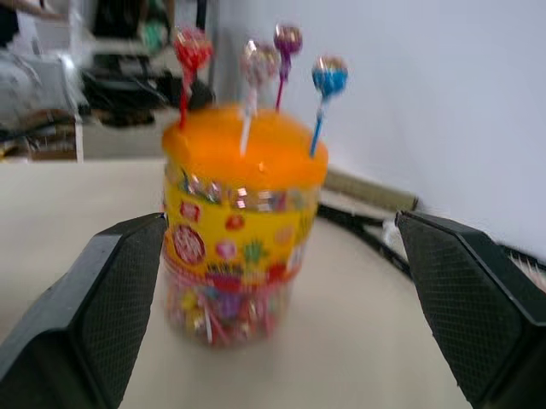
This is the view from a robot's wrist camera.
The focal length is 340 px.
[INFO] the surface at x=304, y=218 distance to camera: 28.7 cm.
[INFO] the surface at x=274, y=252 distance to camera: 27.8 cm.
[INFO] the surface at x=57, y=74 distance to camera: 30.6 cm.
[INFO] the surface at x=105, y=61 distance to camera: 27.3 cm.
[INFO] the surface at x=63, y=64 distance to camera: 29.9 cm.
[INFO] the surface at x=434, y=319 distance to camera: 8.2 cm.
